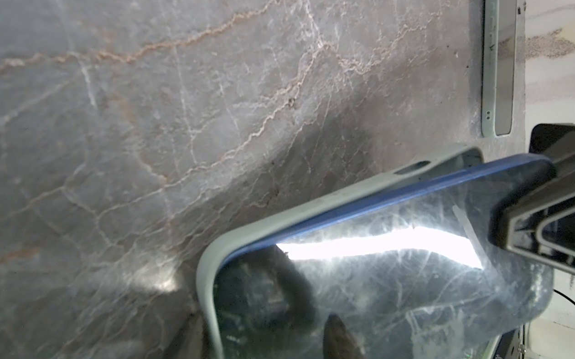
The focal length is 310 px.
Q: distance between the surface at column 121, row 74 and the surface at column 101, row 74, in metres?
0.005 m

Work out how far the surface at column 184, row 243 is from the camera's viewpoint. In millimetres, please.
94 mm

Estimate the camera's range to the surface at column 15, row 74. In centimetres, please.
6.0 cm

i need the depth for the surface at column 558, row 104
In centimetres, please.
51.3 cm

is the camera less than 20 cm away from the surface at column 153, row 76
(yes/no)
Yes

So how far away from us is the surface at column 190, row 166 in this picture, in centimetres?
9.3 cm

